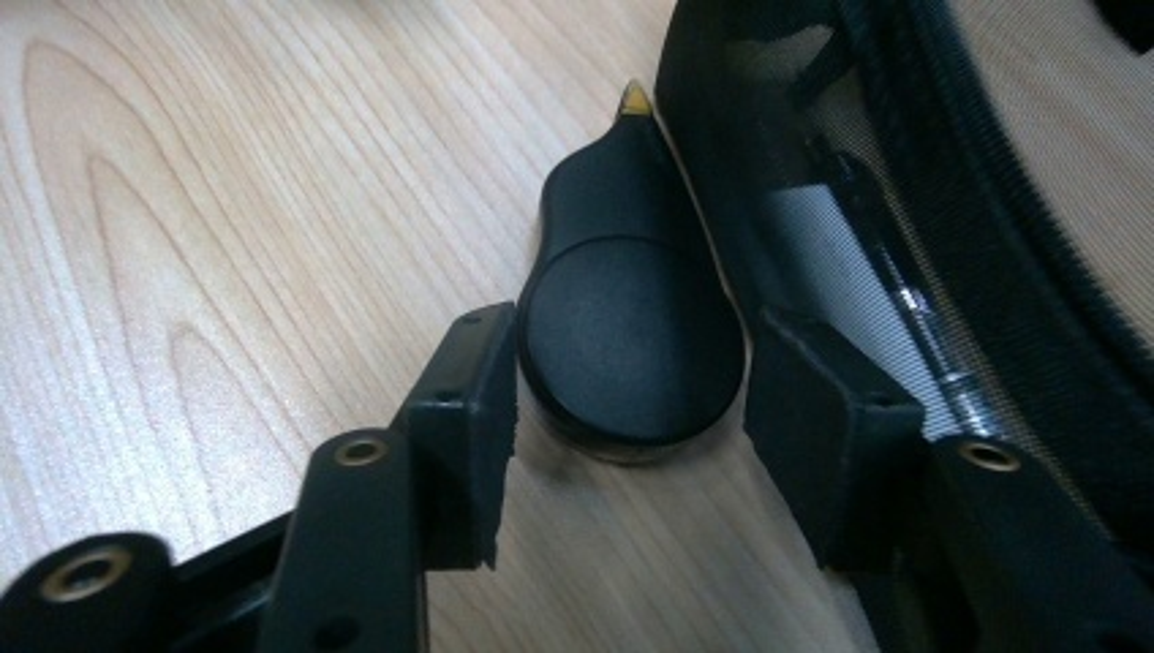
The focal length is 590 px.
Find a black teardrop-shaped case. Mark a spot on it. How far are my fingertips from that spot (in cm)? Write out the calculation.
Where the fingertips would meet: at (622, 360), depth ≈ 11.2 cm
Black teardrop-shaped case: at (630, 344), depth ≈ 12.3 cm
Ahead = object depth − fingertip depth = 12.3 − 11.2 = 1.1 cm
Right of the fingertips ≈ 0.2 cm
Down from the fingertips ≈ -0.3 cm
Distance = √(ahead² + right² + down²) = √(1.1² + 0.2² + (-0.3)²) = 1.2 cm
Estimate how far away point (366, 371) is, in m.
0.13
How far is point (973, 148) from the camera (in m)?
0.07
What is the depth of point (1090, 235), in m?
0.18
